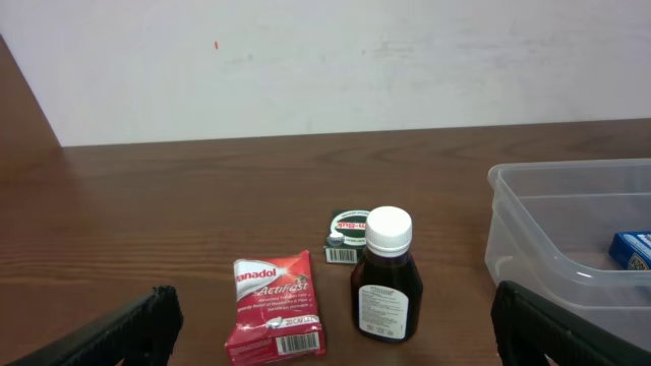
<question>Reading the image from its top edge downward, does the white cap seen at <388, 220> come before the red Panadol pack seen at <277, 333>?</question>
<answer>yes</answer>
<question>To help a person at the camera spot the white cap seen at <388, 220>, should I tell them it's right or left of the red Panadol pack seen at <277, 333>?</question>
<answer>right</answer>
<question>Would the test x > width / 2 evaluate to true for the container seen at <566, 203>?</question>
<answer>yes</answer>
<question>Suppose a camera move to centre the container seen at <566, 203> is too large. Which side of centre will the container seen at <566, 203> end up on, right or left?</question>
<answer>left</answer>
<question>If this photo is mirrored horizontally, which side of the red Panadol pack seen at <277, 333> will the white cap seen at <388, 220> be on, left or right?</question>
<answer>left</answer>
